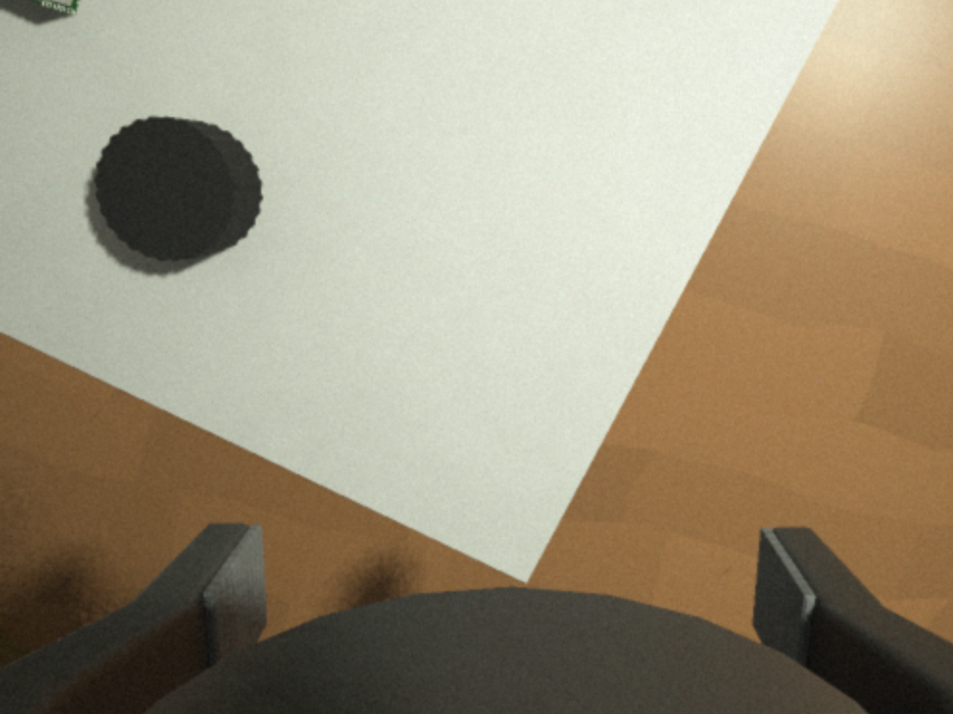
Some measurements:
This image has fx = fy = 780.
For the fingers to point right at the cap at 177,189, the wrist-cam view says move up.
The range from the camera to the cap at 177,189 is 28.5 cm.
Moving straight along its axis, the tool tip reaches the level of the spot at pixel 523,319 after 18.8 cm.
